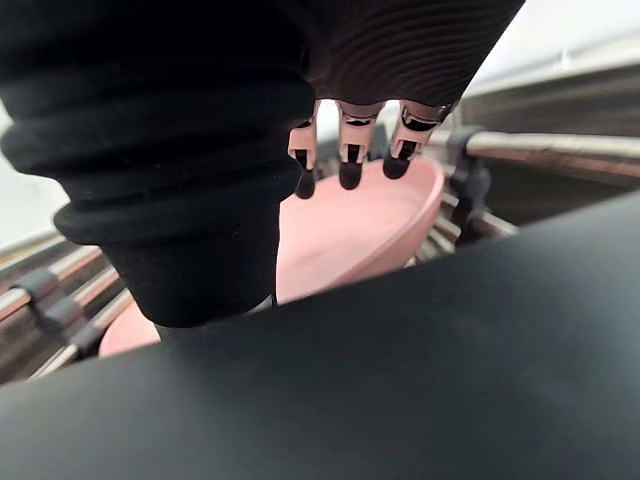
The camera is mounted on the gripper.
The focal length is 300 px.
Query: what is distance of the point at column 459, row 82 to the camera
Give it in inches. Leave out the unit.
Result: 3.0
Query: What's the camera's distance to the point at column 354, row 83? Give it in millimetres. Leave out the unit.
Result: 76
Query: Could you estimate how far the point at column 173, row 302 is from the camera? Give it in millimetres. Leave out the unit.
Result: 64
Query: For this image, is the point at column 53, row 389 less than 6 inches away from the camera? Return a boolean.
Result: true
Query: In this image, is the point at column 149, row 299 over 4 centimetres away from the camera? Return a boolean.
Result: true
